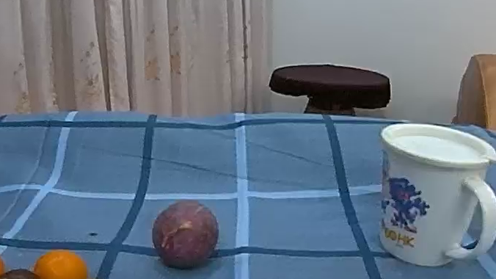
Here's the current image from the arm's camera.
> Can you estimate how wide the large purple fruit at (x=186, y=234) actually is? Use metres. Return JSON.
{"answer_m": 0.05}
